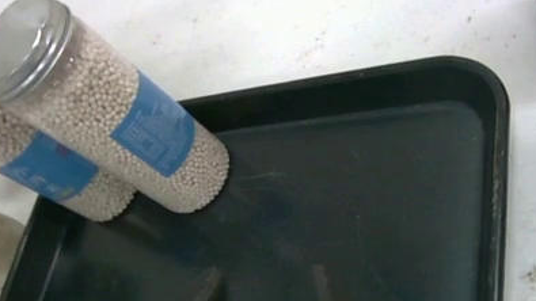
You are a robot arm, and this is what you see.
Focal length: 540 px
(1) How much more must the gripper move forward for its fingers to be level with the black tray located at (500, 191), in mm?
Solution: 76
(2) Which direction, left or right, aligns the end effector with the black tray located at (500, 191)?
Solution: right
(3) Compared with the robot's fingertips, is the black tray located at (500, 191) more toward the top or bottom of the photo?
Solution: top
